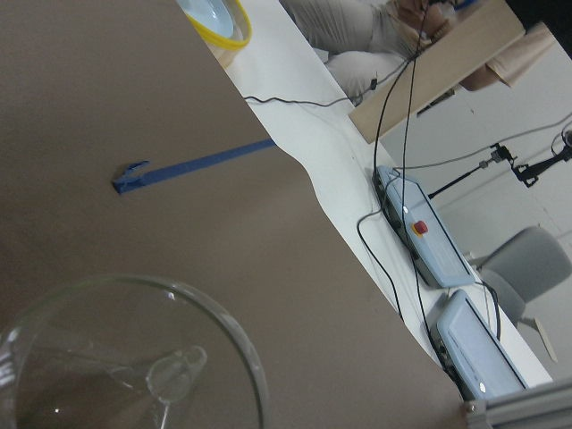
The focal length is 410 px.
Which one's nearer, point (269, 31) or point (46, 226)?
Point (46, 226).
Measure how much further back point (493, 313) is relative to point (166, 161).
29.6 inches.
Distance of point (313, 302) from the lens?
14.2 inches.
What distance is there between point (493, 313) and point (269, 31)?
35.4 inches.
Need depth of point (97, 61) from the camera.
12.6 inches.
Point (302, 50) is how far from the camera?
43.1 inches.
